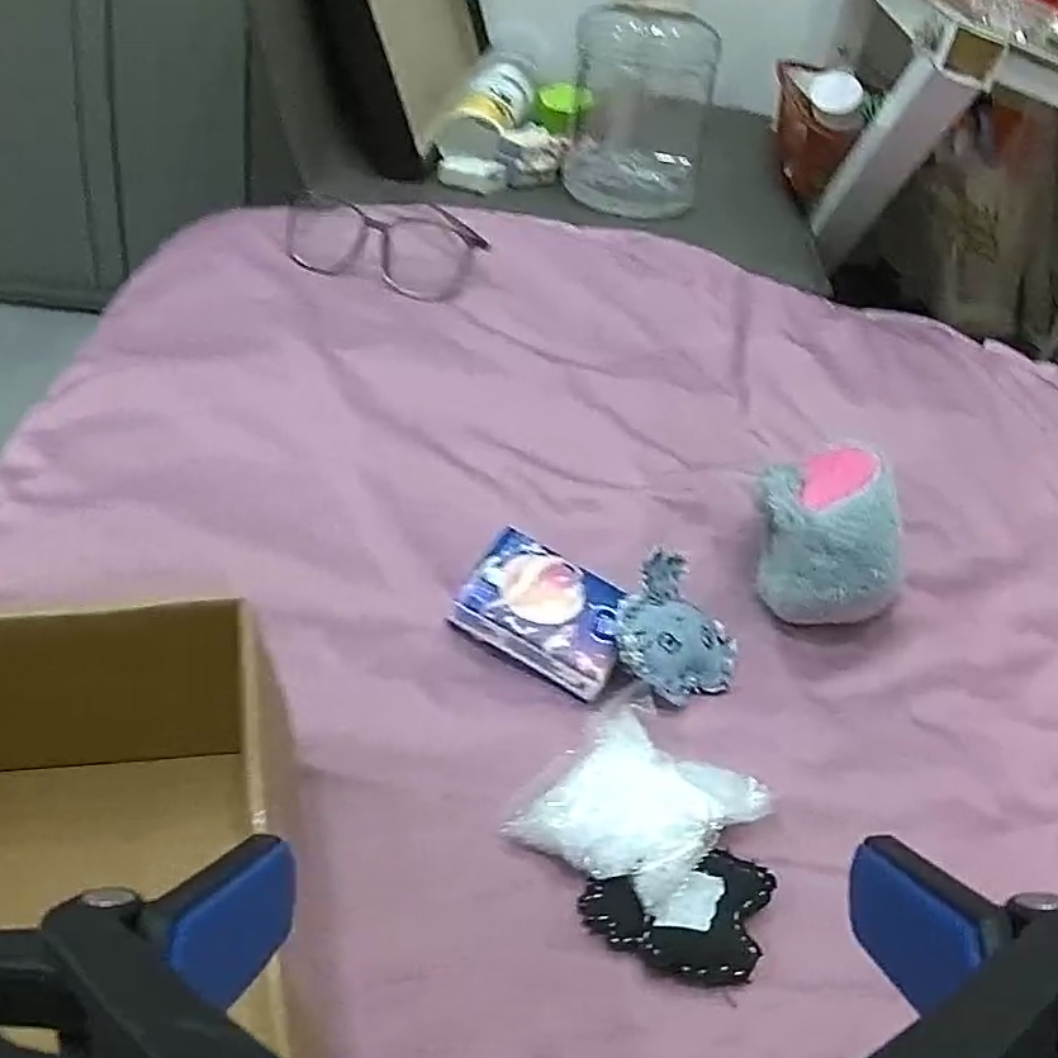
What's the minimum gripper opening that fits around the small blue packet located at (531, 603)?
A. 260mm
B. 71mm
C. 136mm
B.

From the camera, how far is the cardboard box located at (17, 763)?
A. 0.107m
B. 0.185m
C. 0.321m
C.

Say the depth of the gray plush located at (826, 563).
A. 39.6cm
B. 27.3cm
A.

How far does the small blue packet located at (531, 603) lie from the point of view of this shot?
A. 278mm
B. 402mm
B.

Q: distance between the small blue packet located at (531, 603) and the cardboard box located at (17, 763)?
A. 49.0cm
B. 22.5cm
B.

